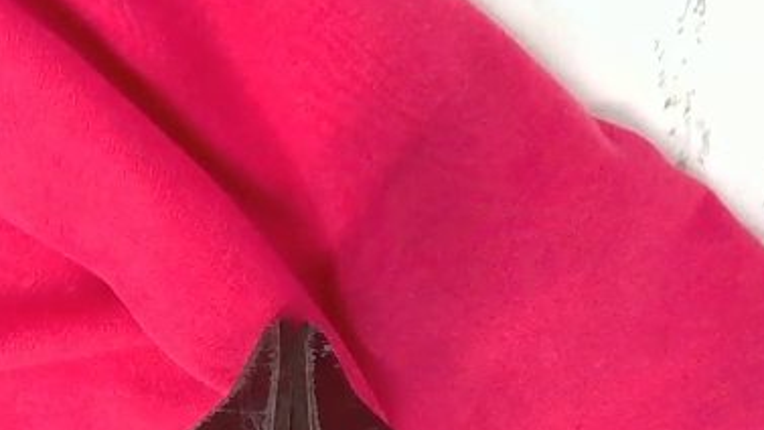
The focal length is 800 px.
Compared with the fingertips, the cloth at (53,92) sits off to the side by 1.7 inches left.
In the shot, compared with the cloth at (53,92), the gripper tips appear lower.
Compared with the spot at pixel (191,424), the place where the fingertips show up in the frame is higher.
